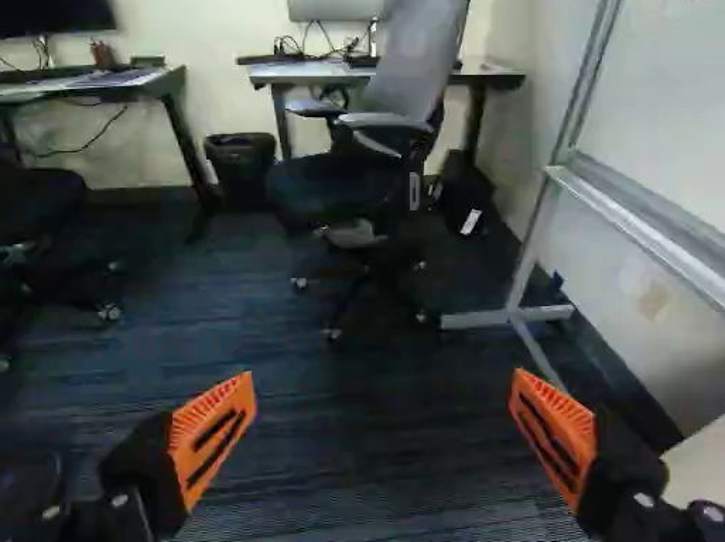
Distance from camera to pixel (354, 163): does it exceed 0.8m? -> Yes.
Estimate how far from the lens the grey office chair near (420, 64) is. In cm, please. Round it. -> Approximately 101cm.
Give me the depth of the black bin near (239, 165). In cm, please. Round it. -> Approximately 200cm.
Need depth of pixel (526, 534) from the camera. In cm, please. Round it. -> Approximately 75cm.
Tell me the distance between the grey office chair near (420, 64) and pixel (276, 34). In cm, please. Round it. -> Approximately 122cm.
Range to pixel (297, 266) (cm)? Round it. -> Approximately 168cm.
